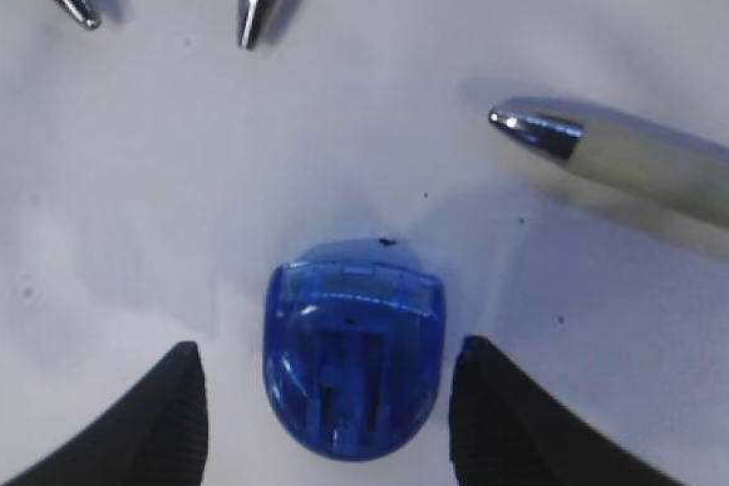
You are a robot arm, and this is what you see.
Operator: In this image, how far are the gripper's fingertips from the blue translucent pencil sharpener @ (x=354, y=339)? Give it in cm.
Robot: My estimate: 0.7 cm.
